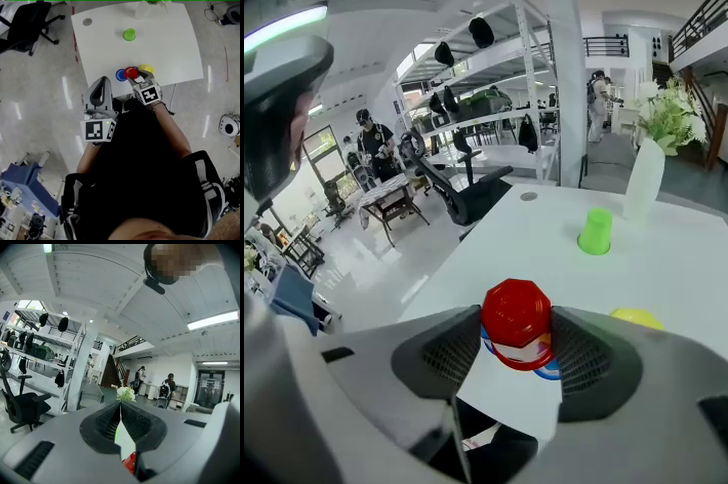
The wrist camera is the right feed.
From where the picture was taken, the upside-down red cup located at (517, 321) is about 105 millimetres away.
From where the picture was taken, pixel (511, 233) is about 378 millimetres away.
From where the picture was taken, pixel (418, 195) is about 3038 millimetres away.
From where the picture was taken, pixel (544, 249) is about 312 millimetres away.
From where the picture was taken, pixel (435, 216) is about 2217 millimetres away.
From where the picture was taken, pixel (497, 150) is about 1616 millimetres away.
